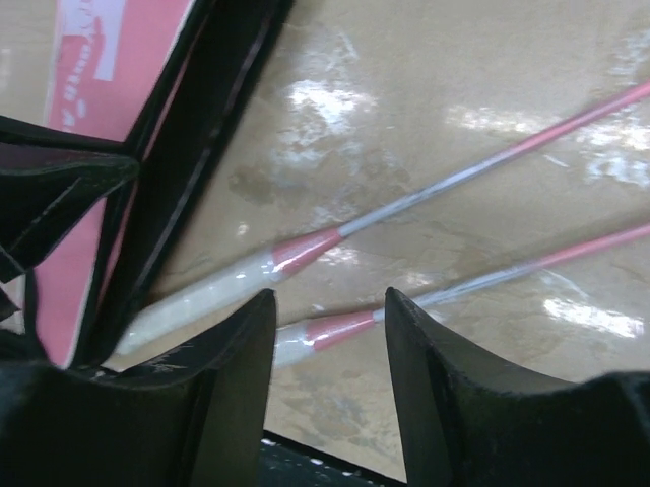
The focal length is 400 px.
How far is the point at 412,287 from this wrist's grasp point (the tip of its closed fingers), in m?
0.11

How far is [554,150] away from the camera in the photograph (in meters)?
0.21

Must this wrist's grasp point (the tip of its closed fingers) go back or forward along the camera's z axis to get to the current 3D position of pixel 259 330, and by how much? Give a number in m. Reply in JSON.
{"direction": "back", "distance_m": 0.036}

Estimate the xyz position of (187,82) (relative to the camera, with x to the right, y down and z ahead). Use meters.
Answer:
(-0.092, -0.105, 0.250)

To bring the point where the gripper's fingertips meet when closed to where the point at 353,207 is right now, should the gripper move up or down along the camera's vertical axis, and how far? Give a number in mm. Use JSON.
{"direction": "up", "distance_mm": 45}

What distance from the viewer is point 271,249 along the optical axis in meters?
0.26

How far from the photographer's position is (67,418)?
0.04 m

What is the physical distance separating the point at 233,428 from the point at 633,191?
22.0 cm

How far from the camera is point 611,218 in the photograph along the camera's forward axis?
207 millimetres

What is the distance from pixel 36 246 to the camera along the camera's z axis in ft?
0.62

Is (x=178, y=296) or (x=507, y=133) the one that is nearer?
(x=507, y=133)

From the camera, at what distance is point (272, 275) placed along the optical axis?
0.26 metres

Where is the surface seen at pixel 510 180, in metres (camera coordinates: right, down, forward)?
(0.098, -0.039, 0.220)

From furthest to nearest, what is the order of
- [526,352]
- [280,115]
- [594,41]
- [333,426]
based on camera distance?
1. [333,426]
2. [280,115]
3. [526,352]
4. [594,41]

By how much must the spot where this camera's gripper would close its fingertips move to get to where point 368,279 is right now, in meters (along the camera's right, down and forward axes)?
(0.024, 0.001, 0.108)

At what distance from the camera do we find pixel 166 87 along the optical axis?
22.0 centimetres

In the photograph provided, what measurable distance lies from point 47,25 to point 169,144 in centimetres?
16.8

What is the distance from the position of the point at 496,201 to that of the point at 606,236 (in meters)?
0.06

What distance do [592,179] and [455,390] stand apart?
0.633ft

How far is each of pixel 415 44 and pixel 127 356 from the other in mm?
328

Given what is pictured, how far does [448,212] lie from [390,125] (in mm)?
62

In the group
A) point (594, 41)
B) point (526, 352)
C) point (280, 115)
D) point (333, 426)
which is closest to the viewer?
point (594, 41)

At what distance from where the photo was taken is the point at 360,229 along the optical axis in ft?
0.83

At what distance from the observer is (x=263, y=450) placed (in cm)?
30.5

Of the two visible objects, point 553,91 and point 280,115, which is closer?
point 553,91

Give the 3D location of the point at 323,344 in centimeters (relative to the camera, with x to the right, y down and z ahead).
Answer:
(-0.6, 6.0, 25.3)
